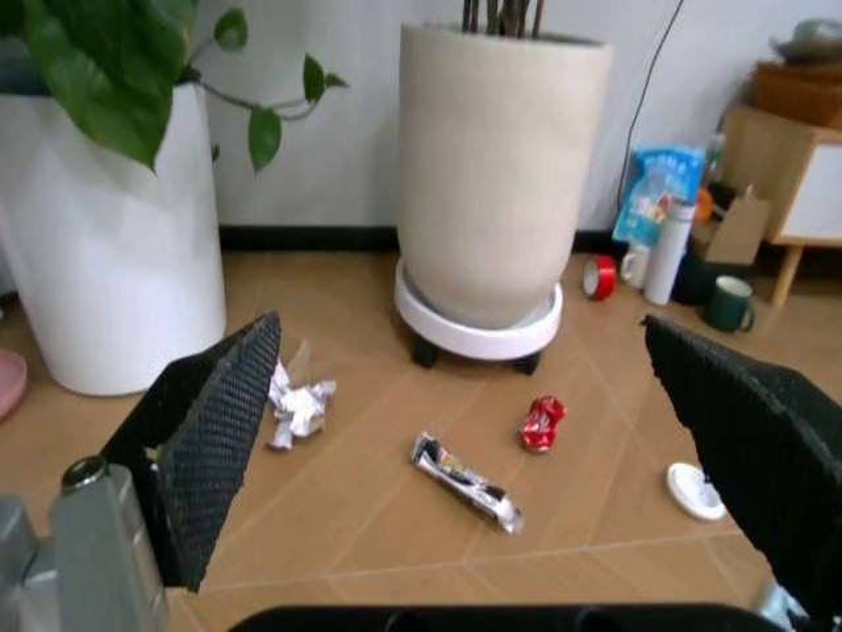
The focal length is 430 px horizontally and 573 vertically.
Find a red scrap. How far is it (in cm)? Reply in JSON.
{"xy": [541, 421], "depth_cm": 78.8}
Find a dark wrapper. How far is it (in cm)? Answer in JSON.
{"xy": [463, 483], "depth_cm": 69.1}
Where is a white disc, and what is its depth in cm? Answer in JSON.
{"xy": [691, 489], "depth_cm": 74.4}
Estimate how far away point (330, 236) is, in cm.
128.5
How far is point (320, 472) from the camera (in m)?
0.728
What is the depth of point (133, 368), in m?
0.796
